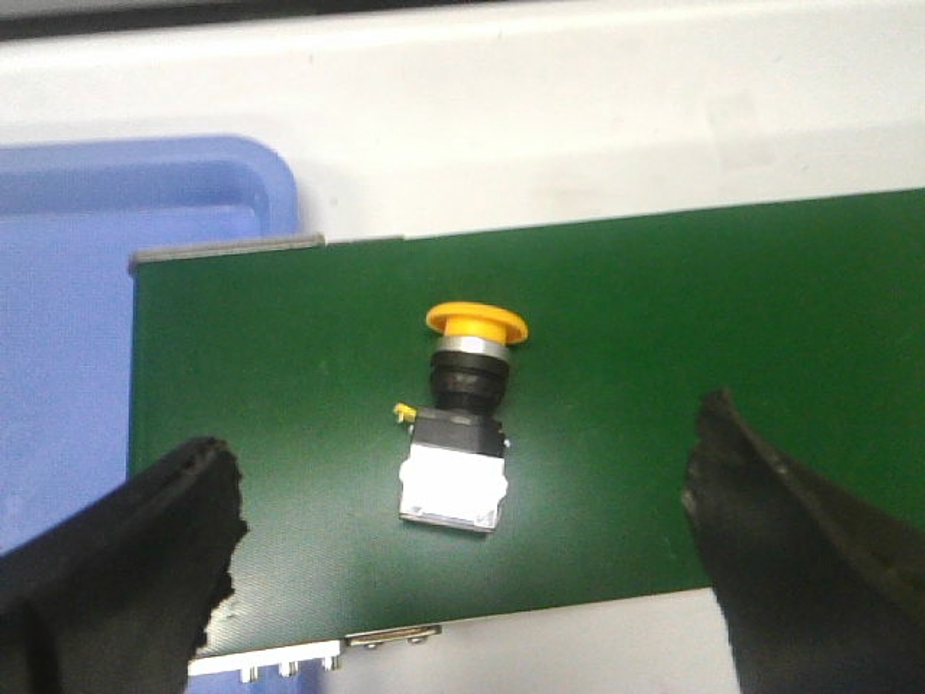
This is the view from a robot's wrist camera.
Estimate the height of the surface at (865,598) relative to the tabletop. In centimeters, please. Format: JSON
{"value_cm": 26.2}
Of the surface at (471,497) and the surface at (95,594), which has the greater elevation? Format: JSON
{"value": "surface at (95,594)"}
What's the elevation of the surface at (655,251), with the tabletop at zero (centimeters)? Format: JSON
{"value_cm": 6.8}
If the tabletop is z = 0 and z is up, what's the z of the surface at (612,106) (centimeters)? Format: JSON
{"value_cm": 0.0}
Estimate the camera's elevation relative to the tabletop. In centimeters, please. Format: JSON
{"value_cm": 33.5}
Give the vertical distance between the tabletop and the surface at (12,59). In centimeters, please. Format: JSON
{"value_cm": 0.0}
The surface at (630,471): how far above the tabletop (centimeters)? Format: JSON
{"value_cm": 6.8}
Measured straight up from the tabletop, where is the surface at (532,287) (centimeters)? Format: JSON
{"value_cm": 6.8}
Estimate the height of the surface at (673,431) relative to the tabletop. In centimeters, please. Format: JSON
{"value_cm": 6.8}
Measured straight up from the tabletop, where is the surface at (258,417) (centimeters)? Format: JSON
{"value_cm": 6.6}
